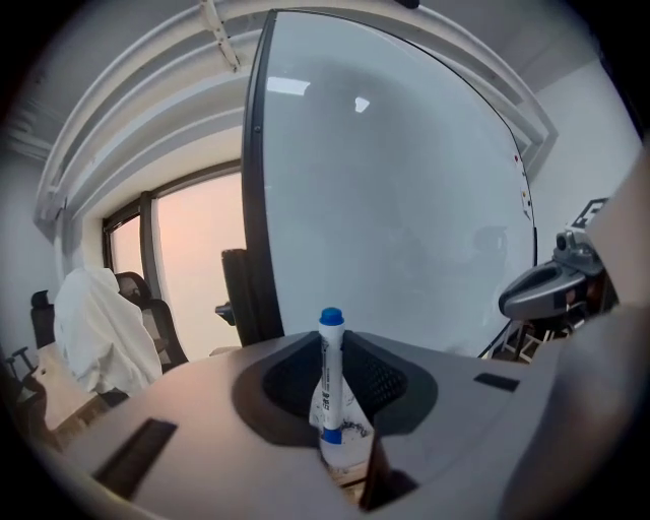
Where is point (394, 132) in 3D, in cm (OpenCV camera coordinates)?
(8.4, -16.1, 15.4)

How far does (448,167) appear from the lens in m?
0.182

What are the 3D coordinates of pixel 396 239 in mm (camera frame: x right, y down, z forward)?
(75, -22, 160)

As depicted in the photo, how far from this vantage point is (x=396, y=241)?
16.0 cm

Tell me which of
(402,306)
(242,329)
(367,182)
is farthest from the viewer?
(402,306)

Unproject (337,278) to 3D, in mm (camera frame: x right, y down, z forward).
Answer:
(9, 19, 146)

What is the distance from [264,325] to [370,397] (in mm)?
104

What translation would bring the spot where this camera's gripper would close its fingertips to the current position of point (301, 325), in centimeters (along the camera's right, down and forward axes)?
(-3.4, 1.1, 3.0)

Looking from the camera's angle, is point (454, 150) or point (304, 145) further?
point (454, 150)

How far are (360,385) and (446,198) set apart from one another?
245mm

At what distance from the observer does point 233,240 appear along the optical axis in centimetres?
91.7

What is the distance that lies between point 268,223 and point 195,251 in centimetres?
117.1

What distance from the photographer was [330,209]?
5.53 inches

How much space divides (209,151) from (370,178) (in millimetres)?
1065

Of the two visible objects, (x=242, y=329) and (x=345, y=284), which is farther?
(x=345, y=284)

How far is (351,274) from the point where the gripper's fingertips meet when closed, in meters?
0.057

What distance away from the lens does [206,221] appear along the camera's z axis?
34.91 inches

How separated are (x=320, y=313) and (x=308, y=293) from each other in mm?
24

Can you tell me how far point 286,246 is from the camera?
13.4cm

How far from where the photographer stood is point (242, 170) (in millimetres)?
118

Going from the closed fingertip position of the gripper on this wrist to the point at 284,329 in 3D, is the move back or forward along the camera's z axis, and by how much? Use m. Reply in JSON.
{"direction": "forward", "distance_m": 0.027}

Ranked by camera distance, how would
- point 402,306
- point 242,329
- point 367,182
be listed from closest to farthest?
point 242,329 < point 367,182 < point 402,306

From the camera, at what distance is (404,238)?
163mm

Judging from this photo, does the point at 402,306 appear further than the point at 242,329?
Yes

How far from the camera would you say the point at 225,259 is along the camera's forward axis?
0.111 meters

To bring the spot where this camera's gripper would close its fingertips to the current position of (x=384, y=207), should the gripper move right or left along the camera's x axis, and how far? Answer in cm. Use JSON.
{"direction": "right", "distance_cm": 5.2}

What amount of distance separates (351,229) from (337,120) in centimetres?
12.5
